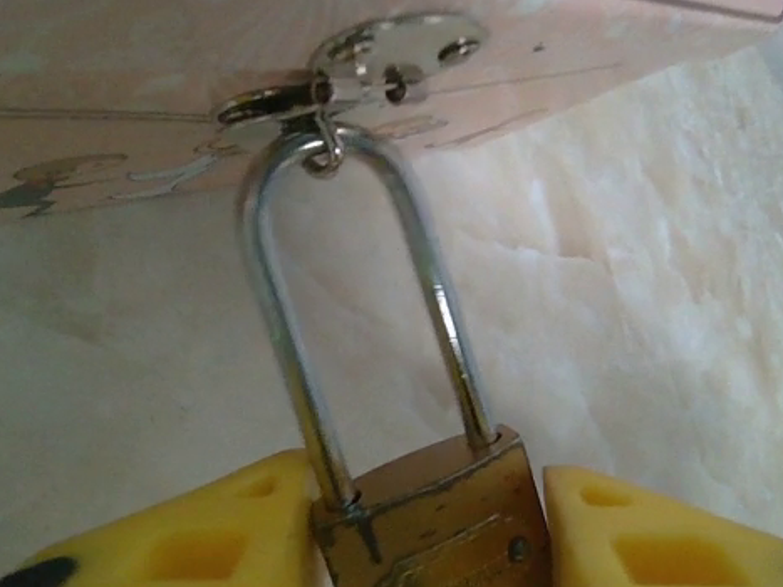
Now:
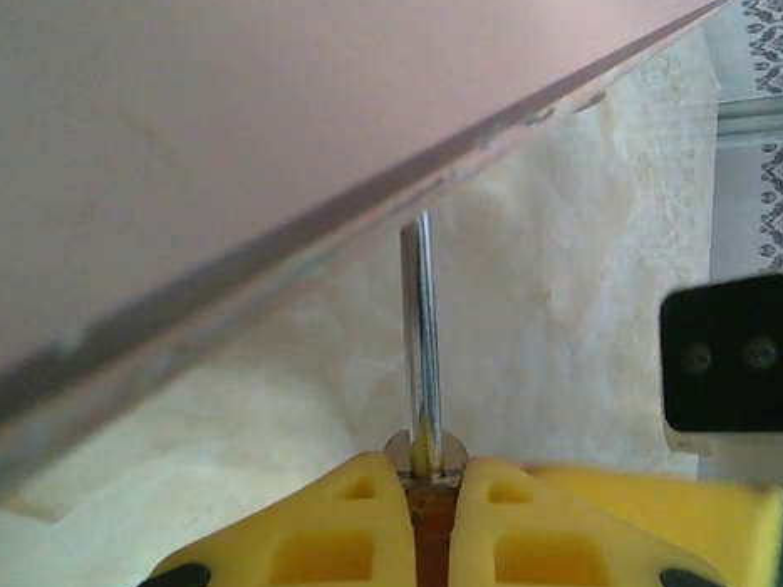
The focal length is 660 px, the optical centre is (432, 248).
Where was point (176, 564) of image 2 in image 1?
on the gripper
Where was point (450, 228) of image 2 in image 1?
hidden
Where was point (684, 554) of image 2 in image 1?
on the gripper
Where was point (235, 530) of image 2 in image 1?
on the gripper
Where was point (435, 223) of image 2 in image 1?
hidden
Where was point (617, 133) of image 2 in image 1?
[782, 389]
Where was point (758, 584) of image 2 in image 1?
moved
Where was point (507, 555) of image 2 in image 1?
on the gripper
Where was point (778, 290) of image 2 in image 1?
out of view
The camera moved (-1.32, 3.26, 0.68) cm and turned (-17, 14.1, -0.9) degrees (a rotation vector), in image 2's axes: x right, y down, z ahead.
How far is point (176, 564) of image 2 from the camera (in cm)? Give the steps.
In image 1: it moves with the camera, so can't triangulate
Estimated depth ~ 6.3 cm
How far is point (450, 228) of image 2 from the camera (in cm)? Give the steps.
In image 1: hidden, so can't triangulate
Estimated depth ~ 21.0 cm
